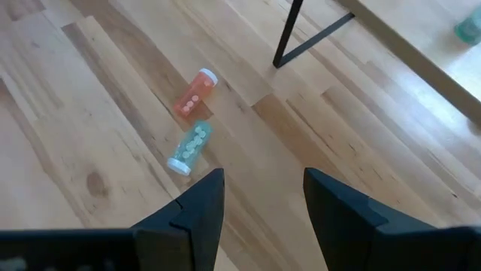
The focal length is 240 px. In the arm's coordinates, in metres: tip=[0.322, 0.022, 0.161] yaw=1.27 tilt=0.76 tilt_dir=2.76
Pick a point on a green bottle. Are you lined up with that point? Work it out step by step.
Green bottle: at (189, 147)
Going straight down, the gripper lands at: (243, 213)
Gap right in the image ≈ -0.063 m
Gap up in the image ≈ 0.068 m
Image right, in the arm's axes = (cos(yaw), sin(yaw)) = (cos(1.27), sin(1.27)) = (0.296, 0.955)
Image up, in the arm's axes = (-sin(yaw), cos(yaw)) = (-0.955, 0.296)
Move = gap right × image right + gap up × image up = -0.063 × (0.296, 0.955) + 0.068 × (-0.955, 0.296) = (-0.084, -0.040) m
Goal = tip + move = (0.322, 0.022) + (-0.084, -0.040) = (0.238, -0.018) m
Distance to move = √((-0.084)² + (-0.040)²) = 0.093 m
Lined up (within 0.02 m)? 0.093 ≥ 0.02, so no
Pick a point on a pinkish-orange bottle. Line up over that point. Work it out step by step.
Pinkish-orange bottle: at (194, 92)
Going straight down, the gripper lands at: (243, 213)
Gap right in the image ≈ -0.065 m
Gap up in the image ≈ 0.145 m
Image right, in the arm's axes = (cos(yaw), sin(yaw)) = (cos(1.27), sin(1.27)) = (0.296, 0.955)
Image up, in the arm's axes = (-sin(yaw), cos(yaw)) = (-0.955, 0.296)
Move = gap right × image right + gap up × image up = -0.065 × (0.296, 0.955) + 0.145 × (-0.955, 0.296) = (-0.158, -0.019) m
Goal = tip + move = (0.322, 0.022) + (-0.158, -0.019) = (0.164, 0.003) m
Distance to move = √((-0.158)² + (-0.019)²) = 0.159 m
Lined up to begin with (within 0.02 m)? 0.159 ≥ 0.02, so no
